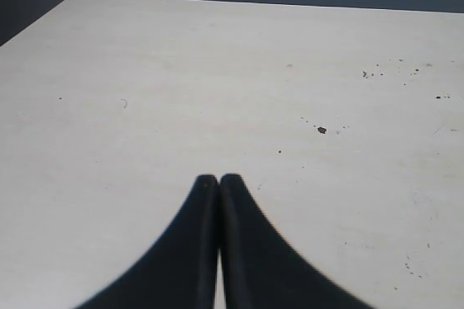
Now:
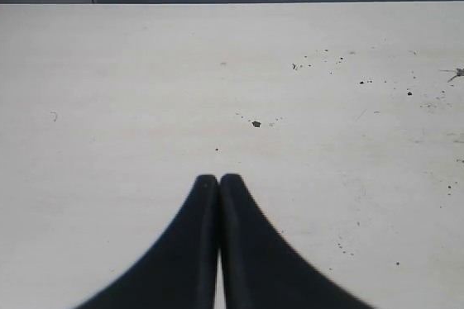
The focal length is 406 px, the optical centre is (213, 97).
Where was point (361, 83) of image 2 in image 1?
[438, 97]
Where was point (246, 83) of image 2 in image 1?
[313, 87]
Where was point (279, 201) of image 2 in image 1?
[343, 211]
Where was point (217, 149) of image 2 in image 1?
[280, 152]
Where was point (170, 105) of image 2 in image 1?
[234, 103]
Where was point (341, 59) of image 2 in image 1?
[416, 71]
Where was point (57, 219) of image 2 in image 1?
[123, 202]
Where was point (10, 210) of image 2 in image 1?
[80, 188]
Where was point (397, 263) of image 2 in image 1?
out of view
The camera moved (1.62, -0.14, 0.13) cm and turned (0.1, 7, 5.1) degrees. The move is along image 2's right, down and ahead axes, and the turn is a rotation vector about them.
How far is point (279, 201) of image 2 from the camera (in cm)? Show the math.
In image 1: (343, 211)
Lens distortion: small
Corrected for the turn = (343, 211) rotated by (-0.1, -7, -5.1) degrees = (299, 199)
Disparity in x = 299 - 279 = 20 px
Pixels from centre = 299 - 213 = 86 px
Depth = (focal length * move right - pixels from centre * move ahead) / disparity = (406 * 1.62 - 86 * 0.13) / 20 = (657.72 - 11.18) / 20 = 646.54 / 20 = 32.3 cm
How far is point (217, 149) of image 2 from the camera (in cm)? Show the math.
In image 1: (280, 152)
Lens distortion: small
Corrected for the turn = (280, 152) rotated by (-0.1, -7, -5.1) degrees = (234, 148)
Disparity in x = 234 - 217 = 17 px
Pixels from centre = 234 - 213 = 21 px
Depth = (focal length * move right - pixels from centre * move ahead) / disparity = (406 * 1.62 - 21 * 0.13) / 17 = (657.72 - 2.73) / 17 = 654.99 / 17 = 38.5 cm
